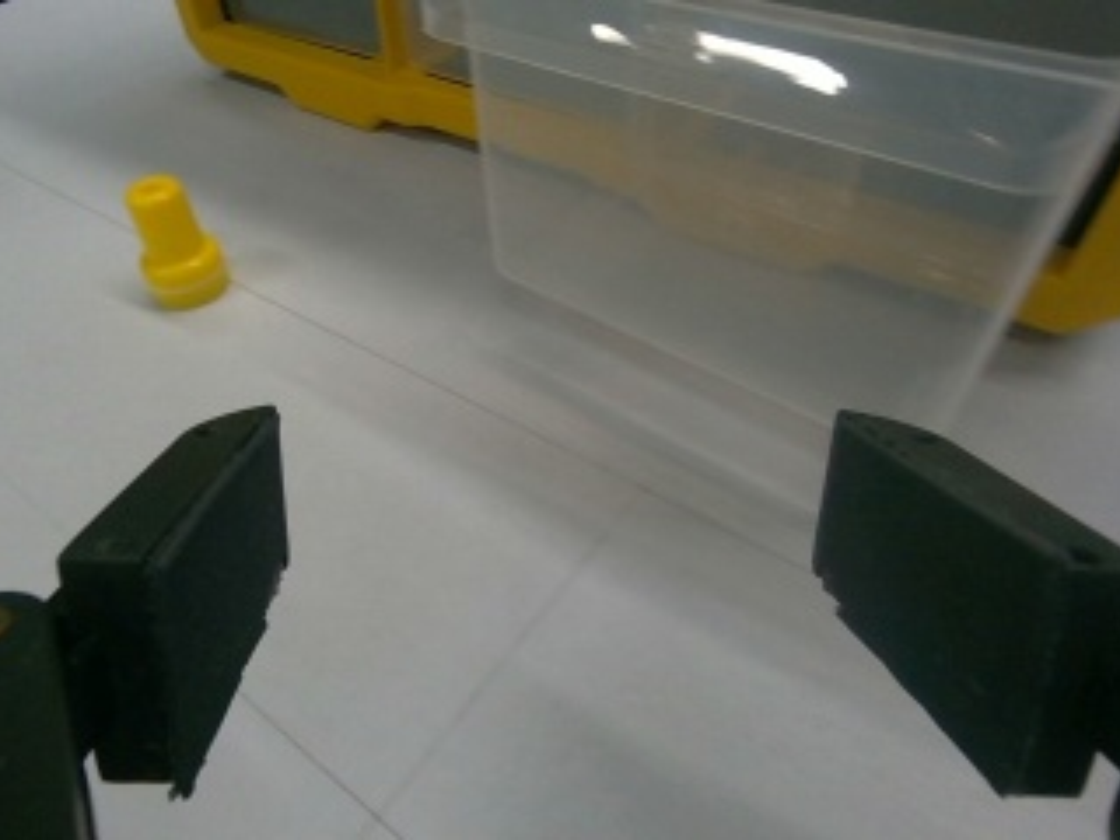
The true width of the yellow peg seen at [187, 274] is 0.02m.
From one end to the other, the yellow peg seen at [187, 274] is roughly 0.04m.
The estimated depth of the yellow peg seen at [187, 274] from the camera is 0.24m.
